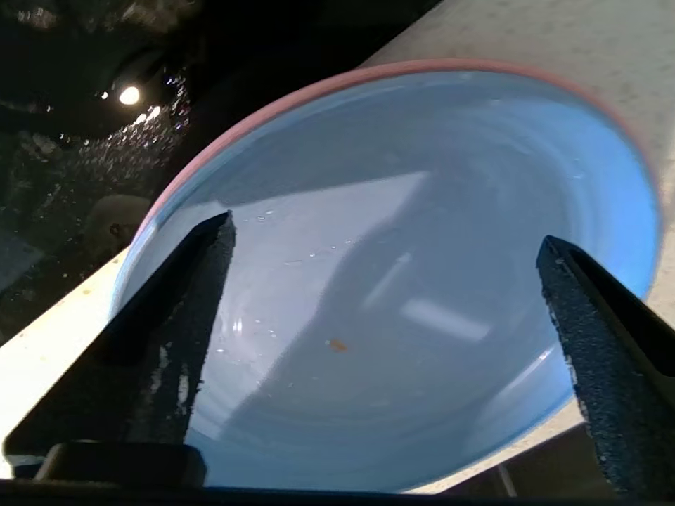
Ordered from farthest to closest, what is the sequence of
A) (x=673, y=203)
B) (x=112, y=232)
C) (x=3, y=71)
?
1. (x=673, y=203)
2. (x=112, y=232)
3. (x=3, y=71)

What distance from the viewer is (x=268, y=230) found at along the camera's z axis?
153 millimetres

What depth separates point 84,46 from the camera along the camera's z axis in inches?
4.67

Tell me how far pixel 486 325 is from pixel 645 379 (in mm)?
126

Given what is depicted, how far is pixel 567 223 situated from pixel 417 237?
6.0 centimetres

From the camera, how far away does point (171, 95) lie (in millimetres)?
130

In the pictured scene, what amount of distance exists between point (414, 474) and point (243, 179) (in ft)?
0.58

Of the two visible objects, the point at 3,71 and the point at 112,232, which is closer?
the point at 3,71

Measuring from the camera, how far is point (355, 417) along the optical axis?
223mm

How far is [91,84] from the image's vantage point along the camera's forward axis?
12.4cm

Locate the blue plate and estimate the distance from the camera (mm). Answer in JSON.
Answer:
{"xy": [385, 211], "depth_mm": 158}

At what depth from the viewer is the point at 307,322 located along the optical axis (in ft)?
0.60

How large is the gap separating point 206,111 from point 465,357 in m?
0.16

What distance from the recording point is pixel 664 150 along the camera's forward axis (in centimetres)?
17.5

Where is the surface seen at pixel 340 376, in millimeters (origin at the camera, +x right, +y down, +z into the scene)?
(2, 56, 207)

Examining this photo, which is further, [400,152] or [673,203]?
[673,203]

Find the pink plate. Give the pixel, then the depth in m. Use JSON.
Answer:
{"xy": [290, 102], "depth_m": 0.107}

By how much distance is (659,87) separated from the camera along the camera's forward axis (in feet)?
0.52

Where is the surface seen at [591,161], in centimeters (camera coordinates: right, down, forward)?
(8.4, -3.0, 15.0)
